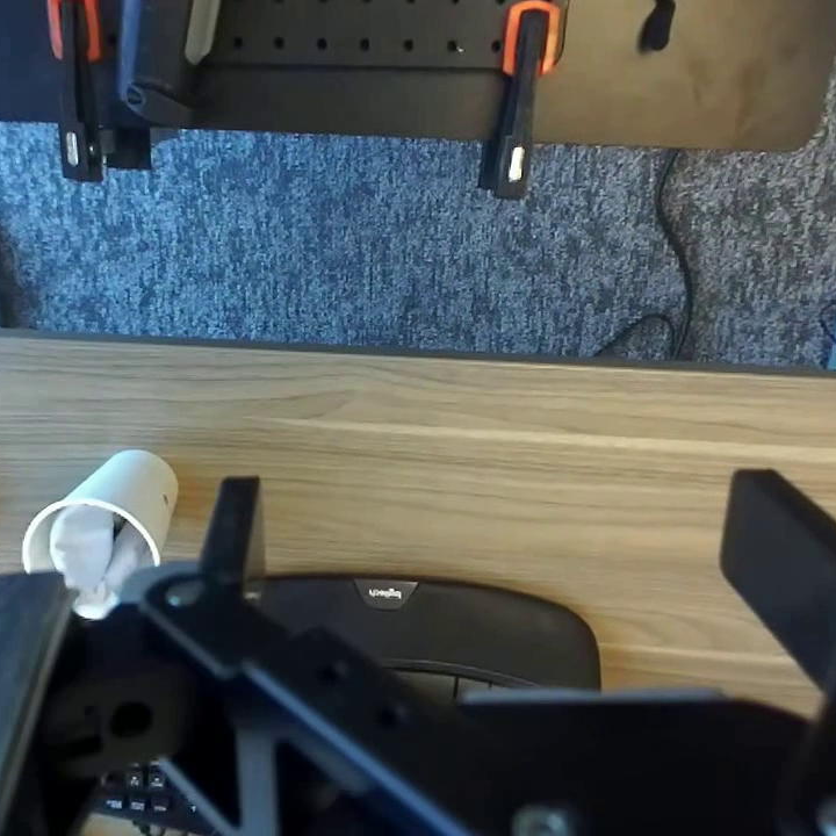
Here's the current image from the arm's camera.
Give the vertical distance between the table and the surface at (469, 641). 3.0 cm
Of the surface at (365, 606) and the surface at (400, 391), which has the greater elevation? the surface at (365, 606)
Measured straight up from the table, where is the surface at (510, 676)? 3.5 cm
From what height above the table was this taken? 56.0 cm
